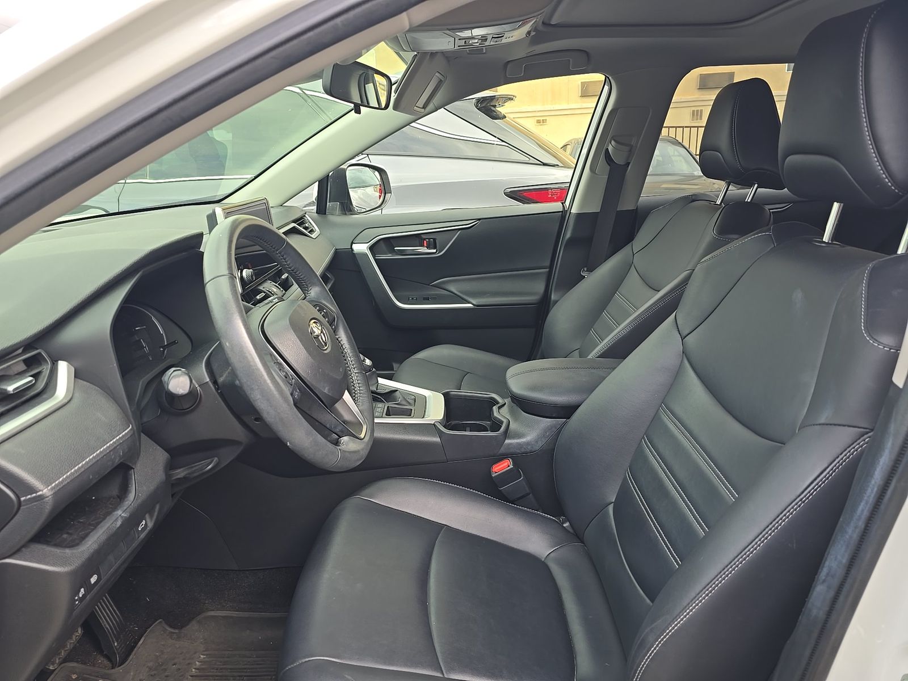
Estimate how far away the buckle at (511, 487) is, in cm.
116.5
